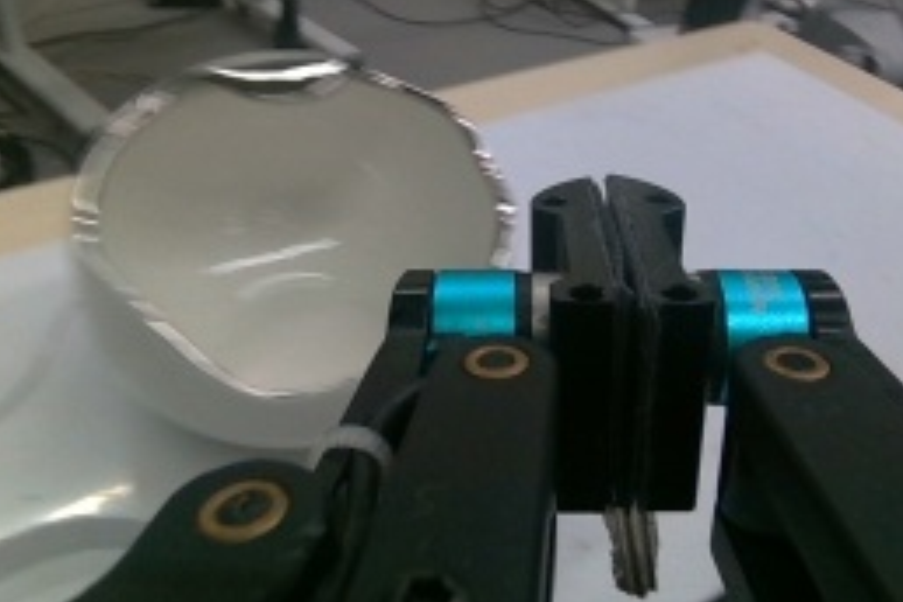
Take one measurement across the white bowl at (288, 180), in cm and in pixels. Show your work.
Real size ≈ 13.0 cm
Opposite edges: (119, 369), (412, 88)
Apparent size = sqrt((412 - 119)^2 + (369 - 88)^2) = 406 px
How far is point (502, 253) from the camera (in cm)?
24.4
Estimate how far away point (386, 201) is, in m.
0.29
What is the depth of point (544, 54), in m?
2.08
